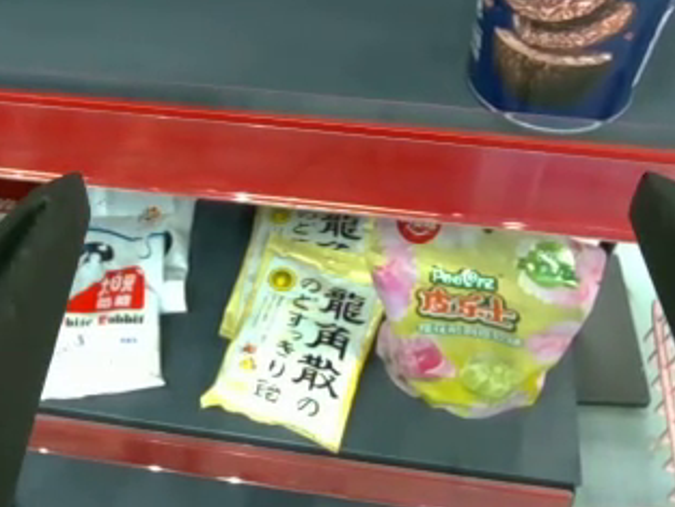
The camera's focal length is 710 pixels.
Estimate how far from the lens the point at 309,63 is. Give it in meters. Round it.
Depth: 0.28 meters.
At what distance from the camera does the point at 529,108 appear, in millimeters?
Roughly 255 millimeters from the viewpoint.
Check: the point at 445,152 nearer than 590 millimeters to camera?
Yep
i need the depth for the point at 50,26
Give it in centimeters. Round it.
About 30 centimeters from the camera.
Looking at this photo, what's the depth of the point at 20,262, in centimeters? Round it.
Close to 10 centimeters.
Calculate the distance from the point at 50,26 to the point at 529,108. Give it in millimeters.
Best guess: 206 millimeters.
